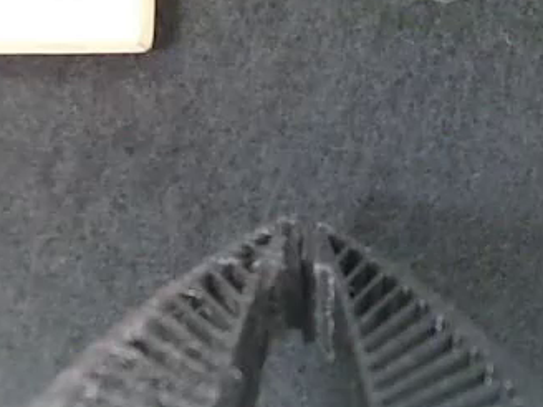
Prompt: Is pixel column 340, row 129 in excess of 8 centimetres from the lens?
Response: yes

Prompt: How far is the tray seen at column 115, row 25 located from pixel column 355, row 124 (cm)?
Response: 4.8

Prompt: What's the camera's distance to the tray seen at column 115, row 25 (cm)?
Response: 14.0

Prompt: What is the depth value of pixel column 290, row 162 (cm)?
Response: 13.9

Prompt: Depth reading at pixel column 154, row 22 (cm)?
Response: 14.1

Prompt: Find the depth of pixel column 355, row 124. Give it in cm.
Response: 13.7

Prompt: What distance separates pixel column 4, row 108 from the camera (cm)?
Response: 14.7

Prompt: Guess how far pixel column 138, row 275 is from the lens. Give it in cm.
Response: 14.4

